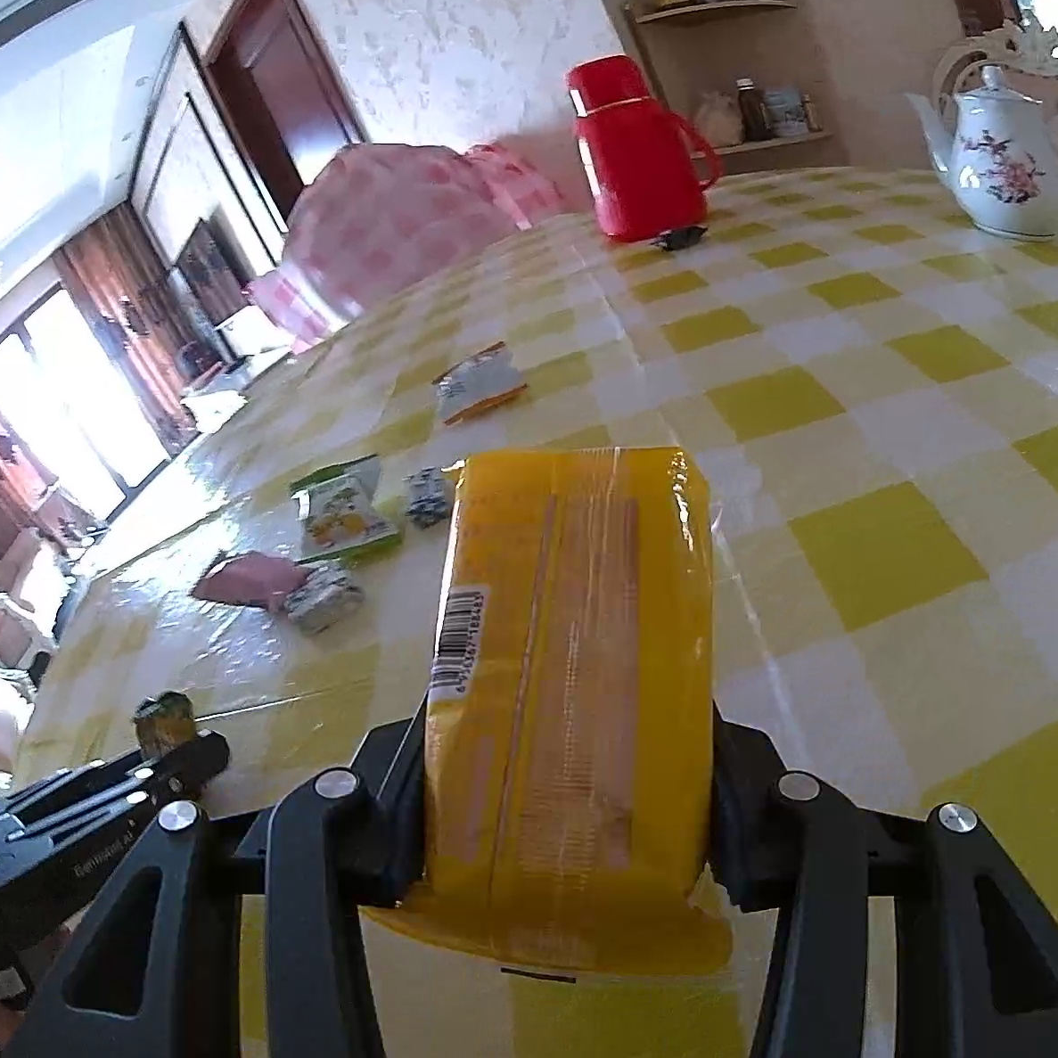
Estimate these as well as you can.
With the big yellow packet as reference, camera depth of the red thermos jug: farther.
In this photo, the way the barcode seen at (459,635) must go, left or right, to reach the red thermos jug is right.
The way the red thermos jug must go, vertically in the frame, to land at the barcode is down.
